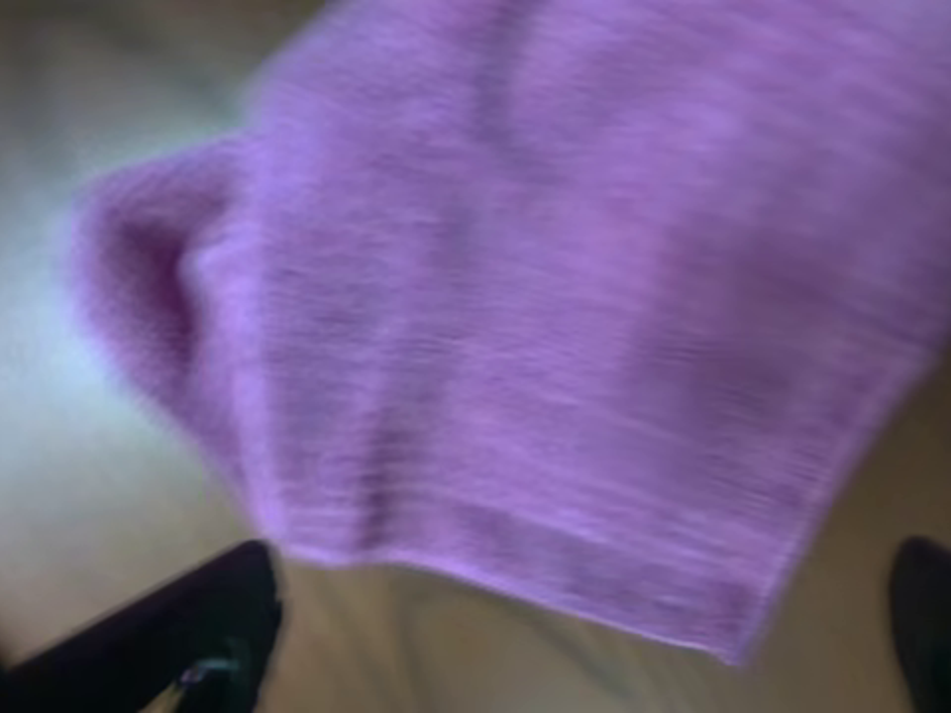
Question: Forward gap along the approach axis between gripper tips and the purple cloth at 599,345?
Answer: 11.2 cm

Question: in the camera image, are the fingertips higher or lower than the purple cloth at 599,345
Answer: lower

